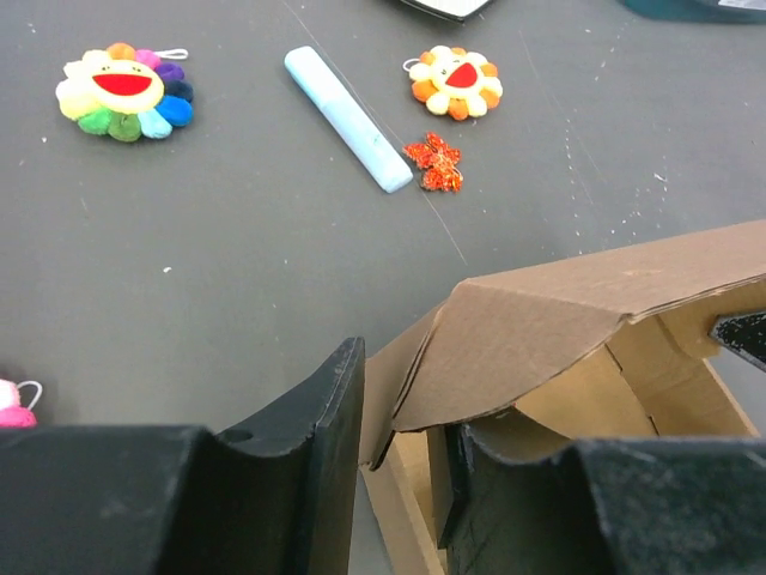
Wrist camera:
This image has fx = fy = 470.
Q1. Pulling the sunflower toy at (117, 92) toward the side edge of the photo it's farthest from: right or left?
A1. right

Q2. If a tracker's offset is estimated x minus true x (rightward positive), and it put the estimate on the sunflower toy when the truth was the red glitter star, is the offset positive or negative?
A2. negative

